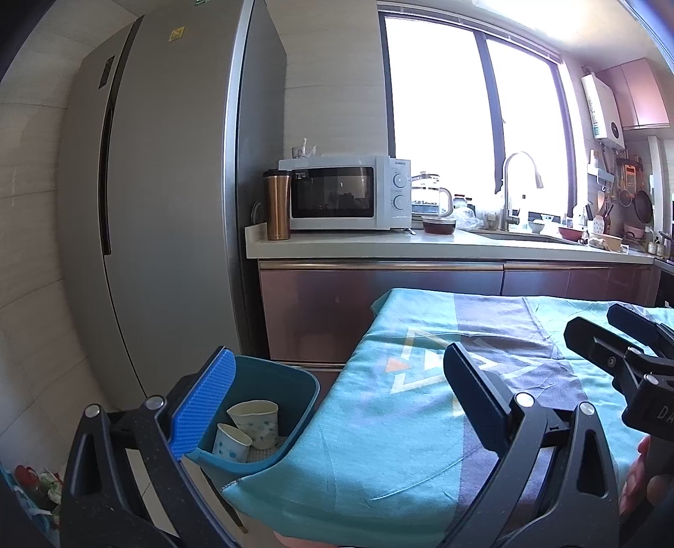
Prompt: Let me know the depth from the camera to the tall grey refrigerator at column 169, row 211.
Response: About 0.567 m from the camera.

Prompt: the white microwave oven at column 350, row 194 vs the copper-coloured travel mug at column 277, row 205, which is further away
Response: The white microwave oven.

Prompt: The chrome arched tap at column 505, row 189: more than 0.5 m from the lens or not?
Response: yes

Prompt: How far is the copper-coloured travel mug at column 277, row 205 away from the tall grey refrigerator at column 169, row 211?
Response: Somewhere around 0.311 m.

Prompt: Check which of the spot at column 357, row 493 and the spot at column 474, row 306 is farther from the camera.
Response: The farther one is the spot at column 474, row 306.

